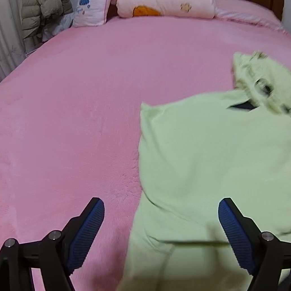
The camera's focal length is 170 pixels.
**What is the distance between the camera and the spot at (x=237, y=158)?**
~23.5 centimetres

**The spot at (x=231, y=223) is how far from the camera?**
~8.8 centimetres

**How far into the scene is the spot at (x=40, y=233), counting from the camera?**
~19.6 centimetres

**Please tell me the depth of the spot at (x=152, y=239) as seen from the camera.**
~17.2 centimetres

